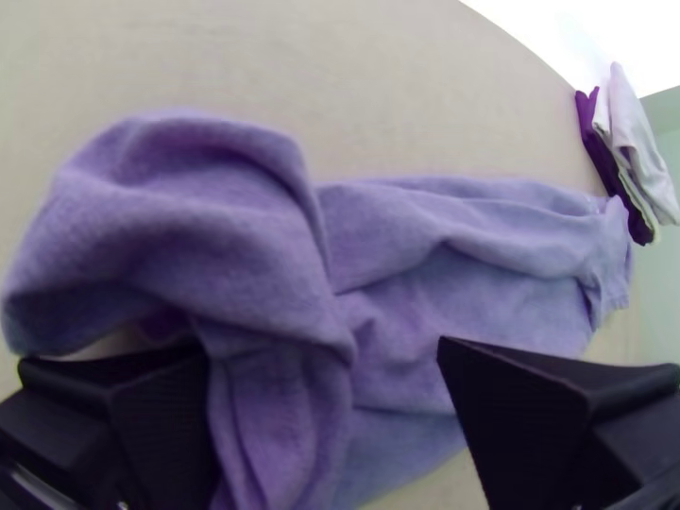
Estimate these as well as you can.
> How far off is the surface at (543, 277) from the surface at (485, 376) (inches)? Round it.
6
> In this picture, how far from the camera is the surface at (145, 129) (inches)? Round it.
3
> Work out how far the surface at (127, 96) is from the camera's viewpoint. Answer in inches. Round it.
4
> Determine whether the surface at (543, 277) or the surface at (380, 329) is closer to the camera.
surface at (380, 329)
